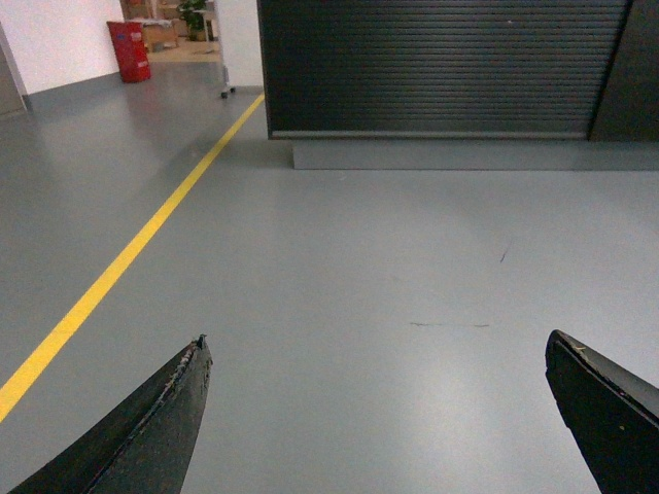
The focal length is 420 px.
Depth of the spot at pixel (x=603, y=79) from the viewer? Use a full sentence.
The spot at pixel (x=603, y=79) sits 1.62 m from the camera.
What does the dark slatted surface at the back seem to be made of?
Metal or plastic slats
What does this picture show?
A smooth grey indoor floor with a yellow line along the left, a dark ridged shutter-like panel at the back, a red bin-like object in the distance, and two dark gripper fingers at the bottom edge.
